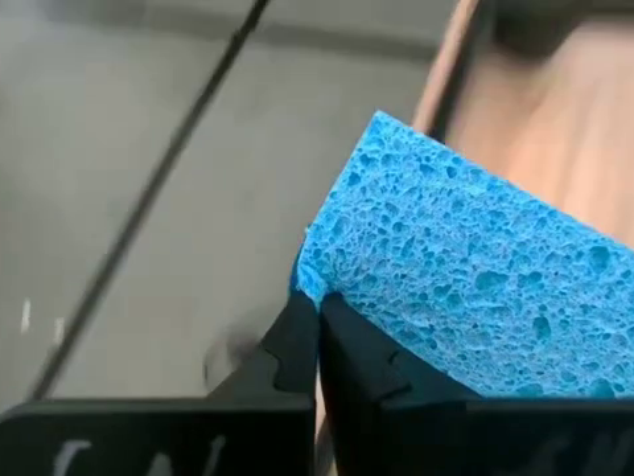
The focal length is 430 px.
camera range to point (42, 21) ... 2.2 m
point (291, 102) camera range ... 1.7 m
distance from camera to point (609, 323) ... 0.1 m
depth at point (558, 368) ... 0.1 m
